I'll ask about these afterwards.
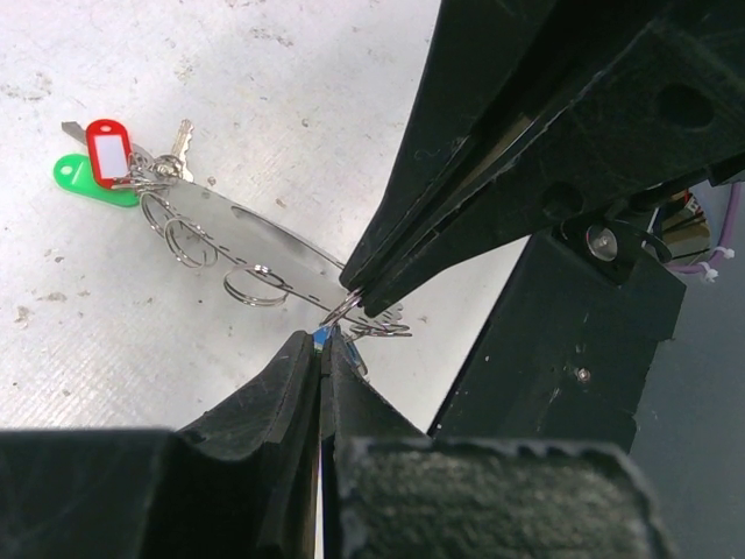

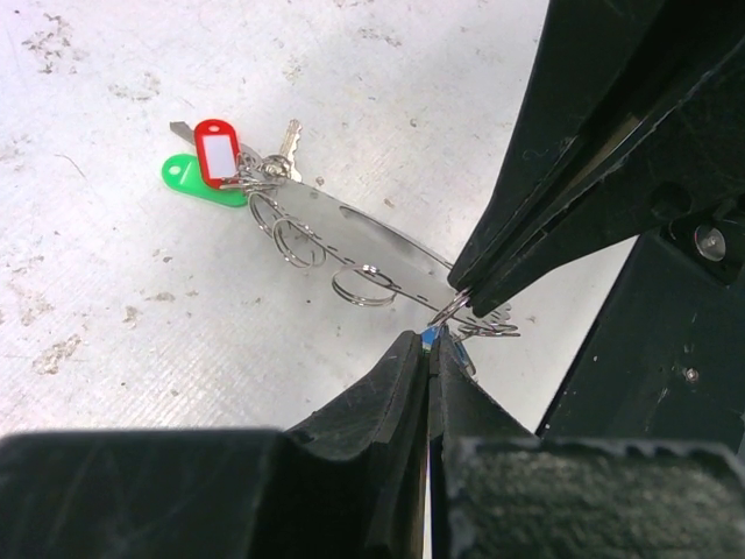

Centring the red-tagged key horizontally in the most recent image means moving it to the right.
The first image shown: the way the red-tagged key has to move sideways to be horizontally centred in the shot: right.
